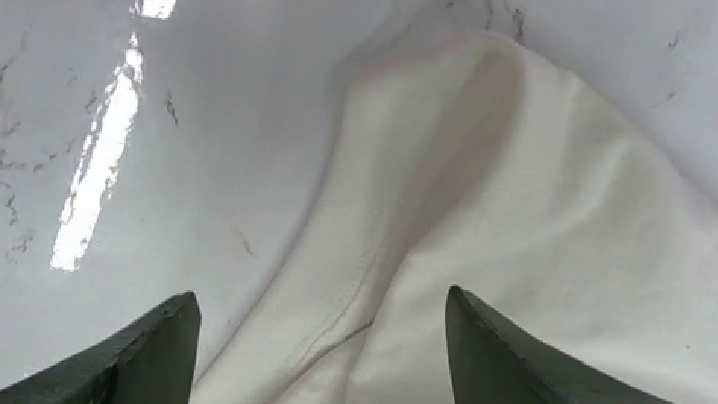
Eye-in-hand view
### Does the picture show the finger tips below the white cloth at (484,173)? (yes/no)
yes

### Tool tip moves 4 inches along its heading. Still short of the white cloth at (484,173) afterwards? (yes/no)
no

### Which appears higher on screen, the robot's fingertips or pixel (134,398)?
the robot's fingertips

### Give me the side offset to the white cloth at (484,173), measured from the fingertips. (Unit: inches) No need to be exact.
right: 2

